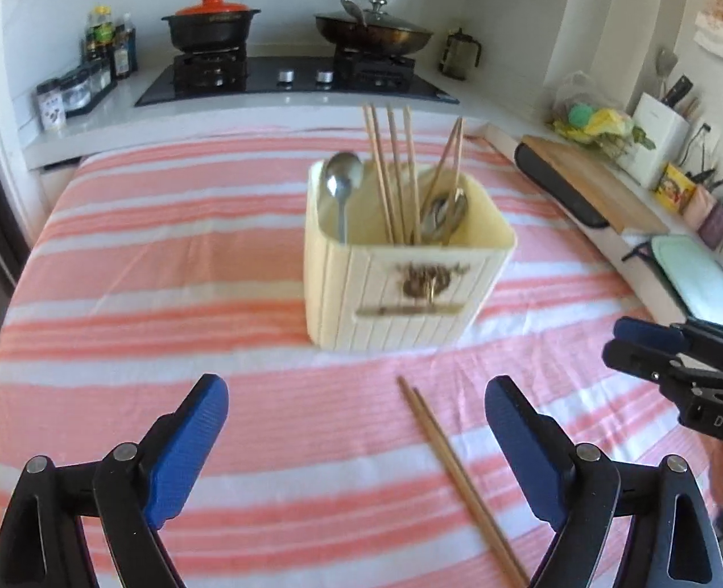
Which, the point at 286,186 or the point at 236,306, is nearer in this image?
the point at 236,306

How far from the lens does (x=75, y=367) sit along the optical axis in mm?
244

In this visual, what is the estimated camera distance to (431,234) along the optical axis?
0.337m

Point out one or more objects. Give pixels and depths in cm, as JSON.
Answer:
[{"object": "lidded wok", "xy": [375, 31], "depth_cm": 64.5}, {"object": "metal spoon", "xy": [343, 182], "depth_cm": 30.6}, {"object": "gas hob", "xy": [294, 77], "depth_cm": 71.0}, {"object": "cream utensil holder", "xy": [403, 276], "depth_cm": 24.9}, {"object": "red-lidded pot", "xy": [209, 23], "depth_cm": 55.8}, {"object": "wooden cutting board", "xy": [585, 185], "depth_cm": 52.2}]

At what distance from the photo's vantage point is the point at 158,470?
65 mm

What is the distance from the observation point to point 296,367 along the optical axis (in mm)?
297

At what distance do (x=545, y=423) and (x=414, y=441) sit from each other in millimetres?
204

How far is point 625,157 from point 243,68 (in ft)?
3.440

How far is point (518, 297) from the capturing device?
1.305ft

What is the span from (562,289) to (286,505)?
419 mm

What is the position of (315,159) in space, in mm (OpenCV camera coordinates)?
(-76, -221, 547)

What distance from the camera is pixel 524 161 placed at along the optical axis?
630mm

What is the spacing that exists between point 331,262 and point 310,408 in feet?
0.402

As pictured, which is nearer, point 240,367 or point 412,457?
point 412,457

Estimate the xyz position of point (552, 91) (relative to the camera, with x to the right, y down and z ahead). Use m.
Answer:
(0.548, -0.569, 0.769)

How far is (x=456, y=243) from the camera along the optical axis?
337mm

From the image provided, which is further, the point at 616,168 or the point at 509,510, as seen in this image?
the point at 616,168

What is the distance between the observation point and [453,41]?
953 mm
